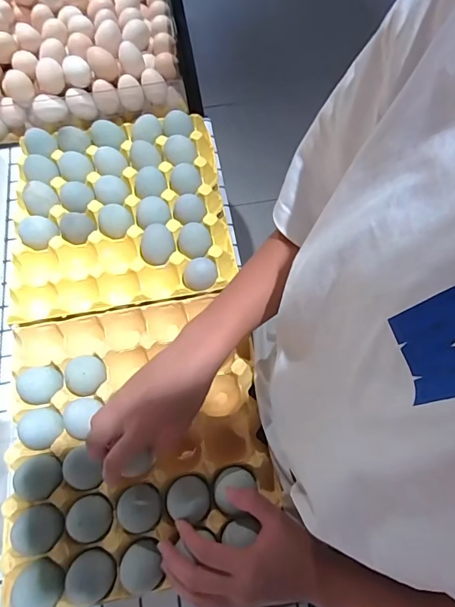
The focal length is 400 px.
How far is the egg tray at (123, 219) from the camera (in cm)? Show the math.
Edges: (14, 229), (231, 229)
Physical span ~ 29.1 cm
Span in pixels = 231 - 14 = 217 px
Depth = focal length * physical span / span in pixels = 400 * 29.1 / 217 = 53.6 cm
